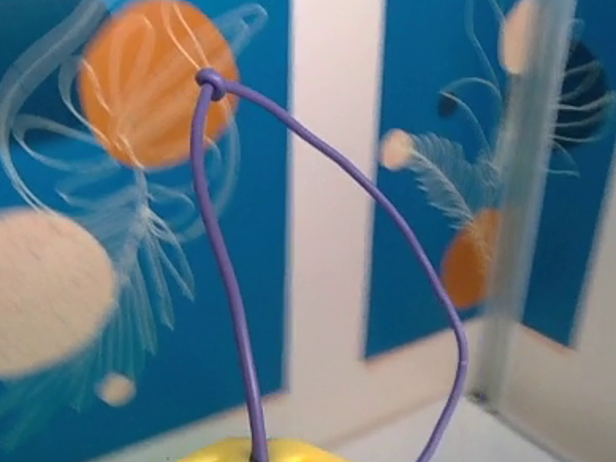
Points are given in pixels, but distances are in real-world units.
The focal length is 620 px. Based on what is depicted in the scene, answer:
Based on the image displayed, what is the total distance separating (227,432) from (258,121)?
39.8 cm

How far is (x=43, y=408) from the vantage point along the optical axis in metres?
0.626

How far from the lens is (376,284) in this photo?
85.8cm

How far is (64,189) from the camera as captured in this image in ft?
1.860

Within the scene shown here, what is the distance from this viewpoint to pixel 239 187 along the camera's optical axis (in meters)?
0.681

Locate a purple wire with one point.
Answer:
(230, 274)

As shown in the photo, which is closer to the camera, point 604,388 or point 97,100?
point 97,100

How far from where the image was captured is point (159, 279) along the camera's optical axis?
0.658 m

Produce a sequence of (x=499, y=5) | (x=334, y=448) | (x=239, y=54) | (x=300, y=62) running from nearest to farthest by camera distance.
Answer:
(x=239, y=54), (x=300, y=62), (x=499, y=5), (x=334, y=448)

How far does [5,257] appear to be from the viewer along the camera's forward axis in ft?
1.818

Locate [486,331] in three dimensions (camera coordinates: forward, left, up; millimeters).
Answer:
(1039, -289, -164)

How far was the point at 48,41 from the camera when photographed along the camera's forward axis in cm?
51.9

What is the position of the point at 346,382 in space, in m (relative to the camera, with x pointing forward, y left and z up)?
(0.887, -0.052, -0.214)

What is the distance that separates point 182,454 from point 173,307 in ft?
0.680

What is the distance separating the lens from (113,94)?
566 millimetres

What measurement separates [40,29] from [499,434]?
82.9 cm

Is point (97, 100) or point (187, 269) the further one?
point (187, 269)

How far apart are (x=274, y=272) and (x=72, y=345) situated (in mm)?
248
